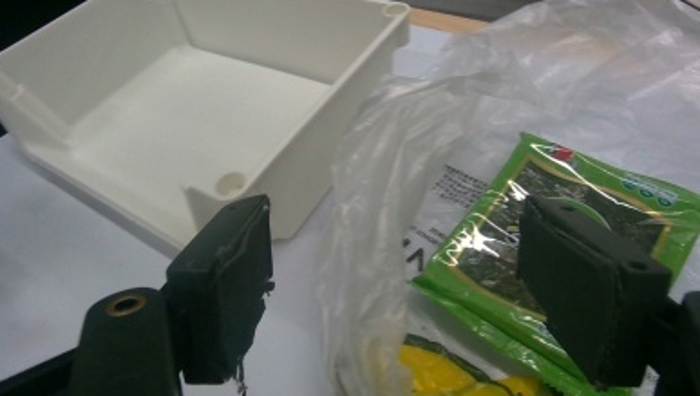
- Compute the depth of the point at [149, 320] in camera coordinates. In centimeters, please.
- 6.2 cm
- Along the viewing direction, how far away is the bag near [377, 254]? In centimeters, please.
- 15.9 cm
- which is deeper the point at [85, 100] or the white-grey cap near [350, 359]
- not visible
- Find the depth of the point at [422, 263]. In centimeters, please.
- 23.9 cm
